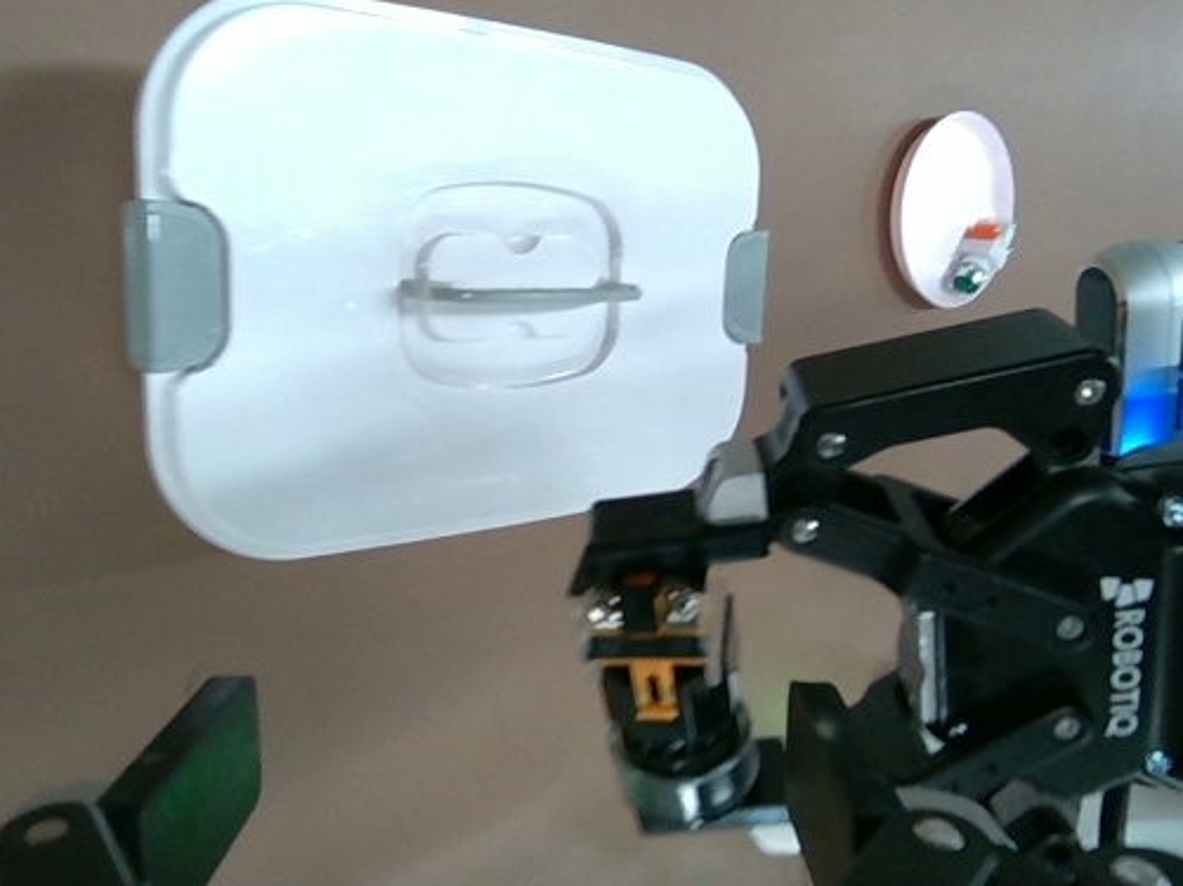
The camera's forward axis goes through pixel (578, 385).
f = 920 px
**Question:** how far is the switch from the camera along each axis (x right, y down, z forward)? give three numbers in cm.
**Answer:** (1.7, 6.2, 18.8)

